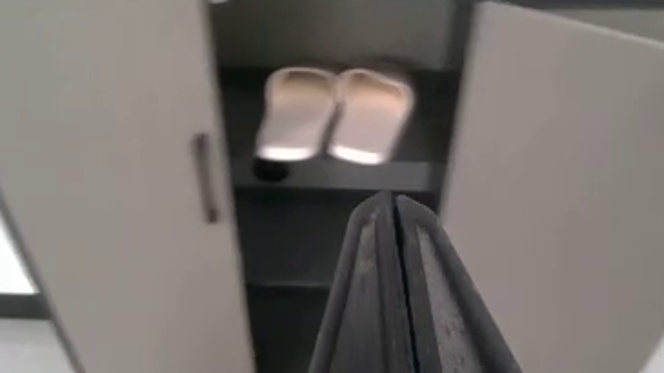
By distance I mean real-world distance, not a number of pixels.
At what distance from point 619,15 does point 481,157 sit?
0.12 m

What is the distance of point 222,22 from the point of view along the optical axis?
61.3 cm

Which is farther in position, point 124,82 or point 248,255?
point 248,255

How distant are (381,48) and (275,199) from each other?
0.21 m

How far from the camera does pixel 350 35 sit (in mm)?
617

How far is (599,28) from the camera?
13.52 inches

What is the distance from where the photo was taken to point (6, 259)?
0.81 meters

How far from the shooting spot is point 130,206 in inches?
18.62

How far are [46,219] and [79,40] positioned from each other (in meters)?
0.17

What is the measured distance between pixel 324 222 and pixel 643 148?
383 mm

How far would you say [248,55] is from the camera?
0.63m

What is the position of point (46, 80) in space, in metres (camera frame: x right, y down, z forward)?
(-0.191, -0.070, 0.405)

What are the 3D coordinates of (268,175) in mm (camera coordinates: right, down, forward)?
(-77, -12, 712)

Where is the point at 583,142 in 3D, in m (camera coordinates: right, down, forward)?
(0.161, -0.028, 0.381)

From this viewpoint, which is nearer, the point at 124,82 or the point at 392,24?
the point at 124,82

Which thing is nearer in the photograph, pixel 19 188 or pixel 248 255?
pixel 19 188

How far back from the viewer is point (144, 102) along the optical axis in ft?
1.36

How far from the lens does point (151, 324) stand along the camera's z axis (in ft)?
1.86

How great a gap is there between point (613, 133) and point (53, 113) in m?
0.37

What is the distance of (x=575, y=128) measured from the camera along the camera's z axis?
379 mm

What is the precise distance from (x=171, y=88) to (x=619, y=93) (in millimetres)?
285
